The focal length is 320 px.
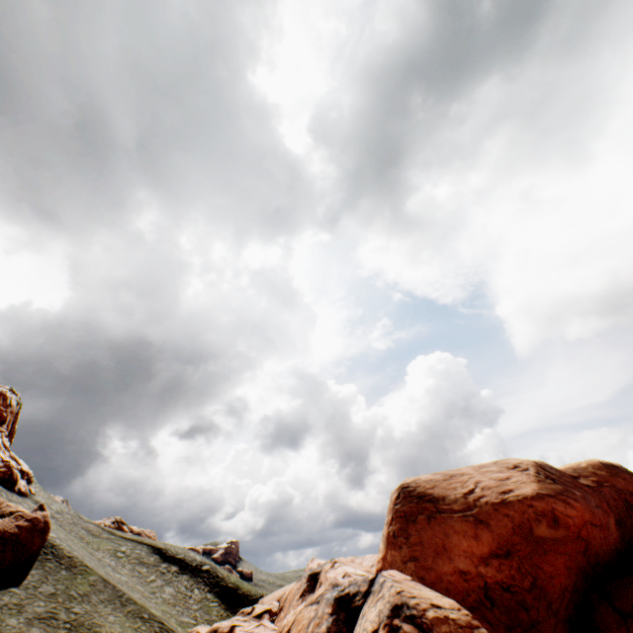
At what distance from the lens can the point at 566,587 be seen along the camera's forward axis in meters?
14.5

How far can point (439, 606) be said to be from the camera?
1317cm

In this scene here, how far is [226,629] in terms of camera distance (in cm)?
2155

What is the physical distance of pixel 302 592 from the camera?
26.2m

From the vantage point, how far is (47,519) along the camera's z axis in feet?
96.2

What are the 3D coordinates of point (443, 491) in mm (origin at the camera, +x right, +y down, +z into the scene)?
(7234, 9937, 18016)

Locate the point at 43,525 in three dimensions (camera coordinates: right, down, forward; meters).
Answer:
(-24.64, 18.85, 28.52)

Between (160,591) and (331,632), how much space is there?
133 ft

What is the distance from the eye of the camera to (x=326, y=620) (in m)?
14.2

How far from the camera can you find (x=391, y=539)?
18141mm

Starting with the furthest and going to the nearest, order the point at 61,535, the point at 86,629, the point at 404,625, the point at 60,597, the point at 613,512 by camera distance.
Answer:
the point at 61,535, the point at 60,597, the point at 86,629, the point at 613,512, the point at 404,625

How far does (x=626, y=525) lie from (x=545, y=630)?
32.0ft

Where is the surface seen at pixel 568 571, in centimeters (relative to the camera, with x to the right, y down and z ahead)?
(1169, 1183, 1470)

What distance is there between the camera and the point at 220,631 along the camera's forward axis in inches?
854

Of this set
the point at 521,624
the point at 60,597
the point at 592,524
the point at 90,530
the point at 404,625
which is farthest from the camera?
the point at 90,530

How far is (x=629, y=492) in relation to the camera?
2034 centimetres

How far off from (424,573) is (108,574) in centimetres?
3580

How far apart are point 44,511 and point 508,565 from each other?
39719mm

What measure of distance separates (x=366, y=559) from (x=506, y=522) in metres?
23.1

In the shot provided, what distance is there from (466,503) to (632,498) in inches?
499

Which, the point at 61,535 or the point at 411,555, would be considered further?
the point at 61,535

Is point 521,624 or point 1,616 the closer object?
point 521,624
